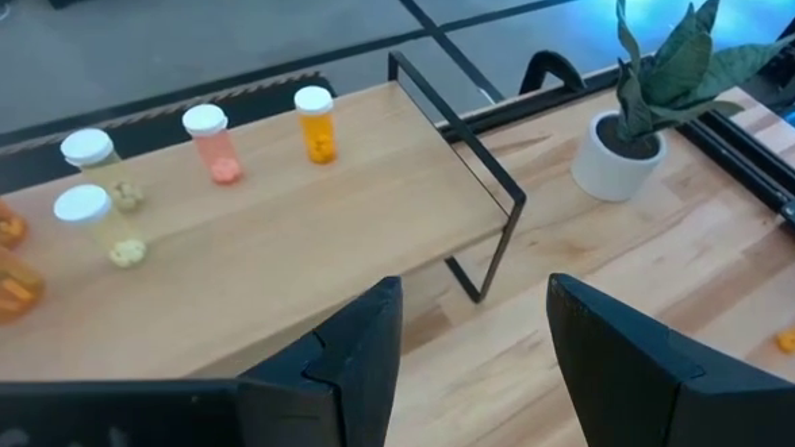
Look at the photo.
Operator: Operator check: the orange bottle located at (19, 280) left or right of TCP? Answer in JSON.
Robot: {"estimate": "left"}
Operator: Distance the end effector must still advance to draw level with the white cap located at (83, 205) in cm? Answer in JSON.
Robot: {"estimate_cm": 14.1}
Operator: teleop check: sideways distance from claw to the white cap located at (83, 205) in cm? Answer in JSON. Positive means right.
Robot: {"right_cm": -21.4}
Operator: Distance from the jaw tips to the orange bottle located at (19, 280) along the approach axis in cm? Answer in JSON.
Robot: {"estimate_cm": 14.2}
